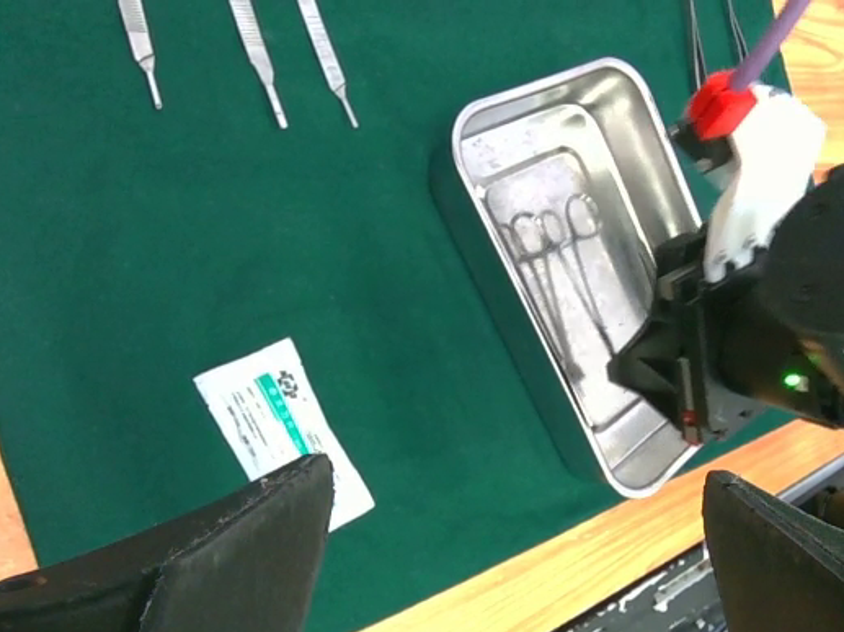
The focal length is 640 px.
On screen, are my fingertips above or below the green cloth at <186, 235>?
The fingertips appear below the green cloth at <186, 235> in the picture.
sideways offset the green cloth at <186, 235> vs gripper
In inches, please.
Around 6.0 inches to the left.
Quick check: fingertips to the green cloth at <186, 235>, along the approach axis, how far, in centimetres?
It's 15.3 centimetres.
